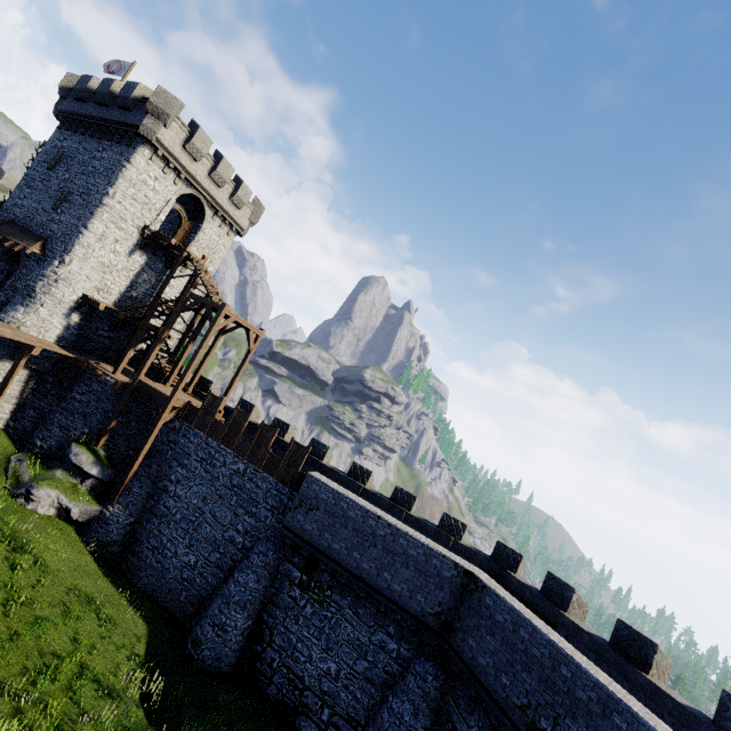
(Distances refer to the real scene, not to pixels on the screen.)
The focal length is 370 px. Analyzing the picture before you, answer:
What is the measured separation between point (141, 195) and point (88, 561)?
21643 mm

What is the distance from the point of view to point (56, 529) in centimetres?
1741

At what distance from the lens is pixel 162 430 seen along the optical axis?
21.0 meters

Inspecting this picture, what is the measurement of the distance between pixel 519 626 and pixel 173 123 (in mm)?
32116

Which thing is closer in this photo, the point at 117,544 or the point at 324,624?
the point at 324,624

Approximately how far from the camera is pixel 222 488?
62.0 ft

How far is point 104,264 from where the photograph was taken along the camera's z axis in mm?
23672

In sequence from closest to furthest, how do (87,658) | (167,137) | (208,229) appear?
(87,658) < (167,137) < (208,229)

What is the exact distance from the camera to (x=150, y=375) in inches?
1059

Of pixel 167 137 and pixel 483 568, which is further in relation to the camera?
pixel 167 137

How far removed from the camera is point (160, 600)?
59.6ft

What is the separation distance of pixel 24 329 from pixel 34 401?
14.0 feet

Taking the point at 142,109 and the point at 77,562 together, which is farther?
the point at 142,109

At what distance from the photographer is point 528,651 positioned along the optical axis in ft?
37.6

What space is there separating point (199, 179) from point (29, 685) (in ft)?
91.9

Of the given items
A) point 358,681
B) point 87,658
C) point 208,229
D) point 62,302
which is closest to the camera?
point 87,658

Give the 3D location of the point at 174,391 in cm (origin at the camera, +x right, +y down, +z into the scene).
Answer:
(-1044, 140, 1995)

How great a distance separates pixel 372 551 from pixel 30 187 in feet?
107

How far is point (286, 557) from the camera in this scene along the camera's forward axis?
17.0 metres

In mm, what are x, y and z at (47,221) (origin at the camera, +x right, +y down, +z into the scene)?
(-20548, -9333, 23609)

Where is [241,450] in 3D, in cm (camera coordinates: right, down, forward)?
(-648, 445, 1912)

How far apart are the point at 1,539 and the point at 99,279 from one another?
622 inches

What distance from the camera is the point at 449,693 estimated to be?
43.7 feet
